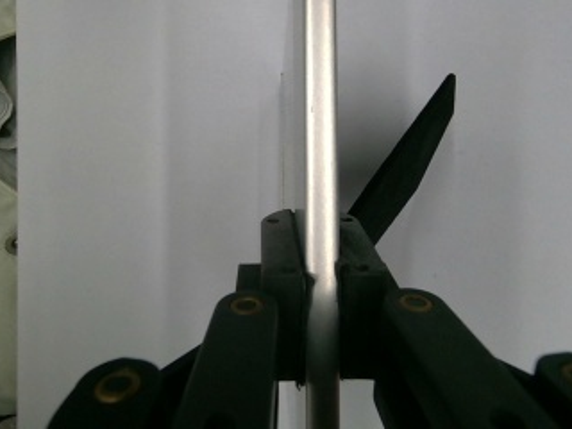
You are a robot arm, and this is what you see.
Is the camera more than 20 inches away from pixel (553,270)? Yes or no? no
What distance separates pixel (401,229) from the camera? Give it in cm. ~23 centimeters
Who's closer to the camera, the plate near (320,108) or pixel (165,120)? the plate near (320,108)
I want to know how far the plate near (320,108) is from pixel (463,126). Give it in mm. ~179 millimeters
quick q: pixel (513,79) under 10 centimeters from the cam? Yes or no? no
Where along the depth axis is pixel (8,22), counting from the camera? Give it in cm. ~27 centimeters
